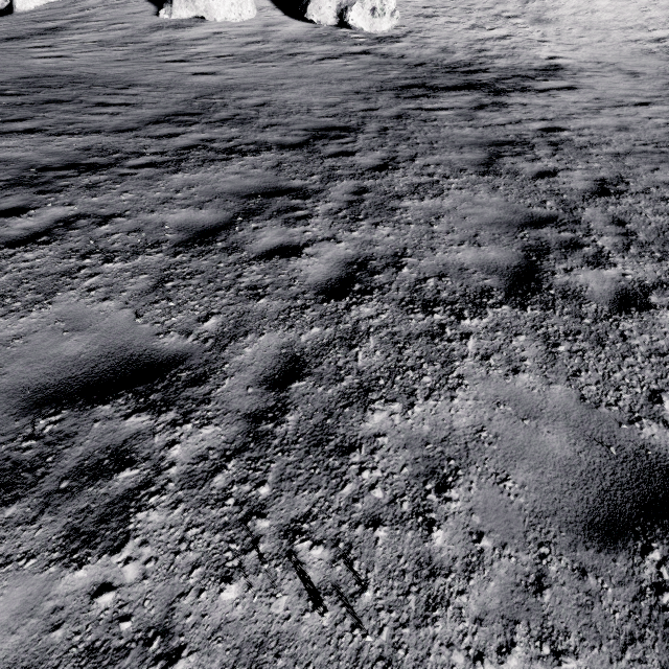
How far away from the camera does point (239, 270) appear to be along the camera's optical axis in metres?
3.97

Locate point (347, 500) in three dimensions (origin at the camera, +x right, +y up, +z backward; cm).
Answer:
(8, -108, -217)

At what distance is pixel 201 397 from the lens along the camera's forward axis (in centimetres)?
268

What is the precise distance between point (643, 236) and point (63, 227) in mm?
8272

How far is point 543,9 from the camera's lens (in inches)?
978

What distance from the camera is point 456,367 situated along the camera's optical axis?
3.00 meters

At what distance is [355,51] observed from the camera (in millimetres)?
16500

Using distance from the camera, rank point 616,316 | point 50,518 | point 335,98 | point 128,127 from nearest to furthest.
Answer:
point 50,518, point 616,316, point 128,127, point 335,98

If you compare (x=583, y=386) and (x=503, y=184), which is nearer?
(x=583, y=386)

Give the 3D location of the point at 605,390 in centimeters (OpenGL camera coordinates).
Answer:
(234, -48, -288)

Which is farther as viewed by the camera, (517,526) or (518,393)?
(518,393)

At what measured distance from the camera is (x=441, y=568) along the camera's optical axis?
6.34 ft

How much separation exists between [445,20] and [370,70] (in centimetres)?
1424

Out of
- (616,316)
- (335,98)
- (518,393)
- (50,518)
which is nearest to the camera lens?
(50,518)

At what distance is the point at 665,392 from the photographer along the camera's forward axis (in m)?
2.89

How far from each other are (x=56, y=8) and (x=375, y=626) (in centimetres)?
4169

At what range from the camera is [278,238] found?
4.54 meters

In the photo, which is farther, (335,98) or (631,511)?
(335,98)

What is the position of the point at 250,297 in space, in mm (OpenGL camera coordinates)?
(-908, 401, -3611)

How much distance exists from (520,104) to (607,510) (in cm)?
1322

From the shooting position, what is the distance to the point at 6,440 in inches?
93.9

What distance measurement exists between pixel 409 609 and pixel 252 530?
0.97 m

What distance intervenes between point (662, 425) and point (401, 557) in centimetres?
238
